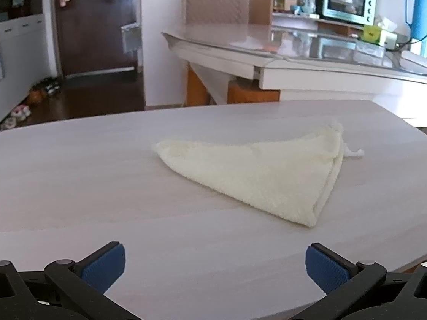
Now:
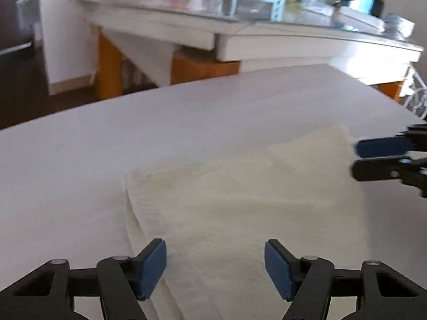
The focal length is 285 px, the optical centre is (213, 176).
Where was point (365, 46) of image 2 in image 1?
[410, 85]
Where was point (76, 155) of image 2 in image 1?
[132, 136]
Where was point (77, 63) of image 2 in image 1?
[172, 92]
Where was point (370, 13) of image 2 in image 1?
out of view
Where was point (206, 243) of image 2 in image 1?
[187, 189]
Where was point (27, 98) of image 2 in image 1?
hidden
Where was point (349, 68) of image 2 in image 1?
[395, 107]
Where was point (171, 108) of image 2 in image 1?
[210, 118]
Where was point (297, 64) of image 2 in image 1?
[336, 98]
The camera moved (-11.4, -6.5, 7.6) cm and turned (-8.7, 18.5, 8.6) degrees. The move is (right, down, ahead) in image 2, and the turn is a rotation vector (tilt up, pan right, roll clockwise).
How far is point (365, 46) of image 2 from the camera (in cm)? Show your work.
Same point in image 1: (410, 85)
Lens distortion: too large to triangulate
Depth ≈ 56.0 cm
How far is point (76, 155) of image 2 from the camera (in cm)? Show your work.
Same point in image 1: (132, 136)
Lens distortion: too large to triangulate
Depth ≈ 24.7 cm
